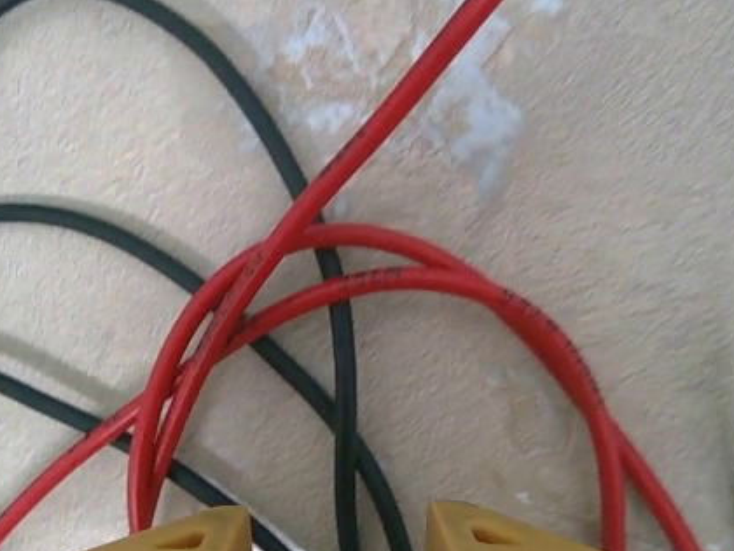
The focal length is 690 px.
Is the spot at pixel (275, 397) more than 20 cm from where the picture was taken?
Answer: no
From where the camera stands, is the spot at pixel (124, 149) or the spot at pixel (201, 546) closer?
Answer: spot at pixel (201, 546)
quick q: the spot at pixel (290, 270) under 4.9 cm from the cam?
Answer: no
How far back from the lens is the spot at pixel (635, 280) (centimeters)? Digits only.
Answer: 9.7
How far away from the viewer does the spot at pixel (278, 163) sit (centimeters)? Digits only.
Answer: 10.0
